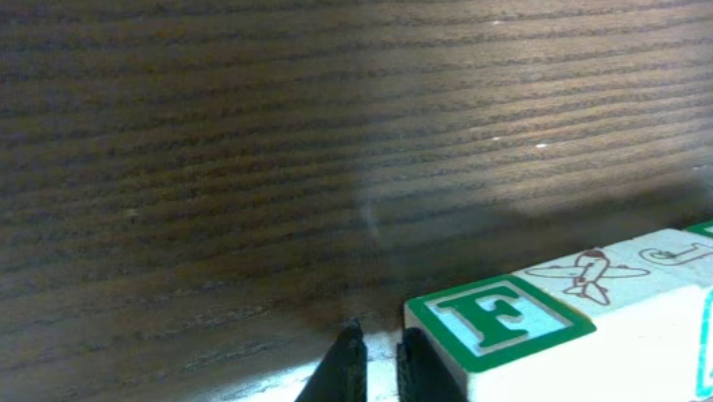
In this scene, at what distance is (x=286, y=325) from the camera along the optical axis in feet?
0.319

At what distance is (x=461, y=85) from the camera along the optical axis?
0.097 meters

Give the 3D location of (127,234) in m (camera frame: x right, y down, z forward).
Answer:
(-0.042, 0.006, 0.083)

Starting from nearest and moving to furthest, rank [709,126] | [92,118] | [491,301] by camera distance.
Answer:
[92,118] → [491,301] → [709,126]

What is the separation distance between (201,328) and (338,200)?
0.038 m

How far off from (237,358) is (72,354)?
0.030m

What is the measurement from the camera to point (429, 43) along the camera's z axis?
9.3 cm

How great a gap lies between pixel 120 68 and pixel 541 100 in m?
0.090

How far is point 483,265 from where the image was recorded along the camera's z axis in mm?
110

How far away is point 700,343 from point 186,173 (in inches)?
4.53

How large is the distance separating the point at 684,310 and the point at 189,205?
105 mm

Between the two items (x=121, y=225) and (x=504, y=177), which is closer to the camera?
(x=121, y=225)

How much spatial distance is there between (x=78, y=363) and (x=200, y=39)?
0.213 ft

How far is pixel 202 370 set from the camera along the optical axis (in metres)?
0.094

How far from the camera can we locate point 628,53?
0.360ft

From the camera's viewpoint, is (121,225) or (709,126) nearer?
(121,225)

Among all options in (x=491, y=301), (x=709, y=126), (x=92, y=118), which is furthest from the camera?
(x=709, y=126)

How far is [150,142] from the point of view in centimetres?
8.1

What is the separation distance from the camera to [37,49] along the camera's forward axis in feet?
0.240

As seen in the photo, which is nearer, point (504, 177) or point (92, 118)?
point (92, 118)

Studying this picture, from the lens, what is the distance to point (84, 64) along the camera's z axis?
0.076 meters

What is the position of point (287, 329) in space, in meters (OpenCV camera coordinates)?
(-0.015, 0.028, 0.097)

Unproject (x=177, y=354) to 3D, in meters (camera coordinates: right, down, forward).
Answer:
(-0.036, 0.031, 0.091)
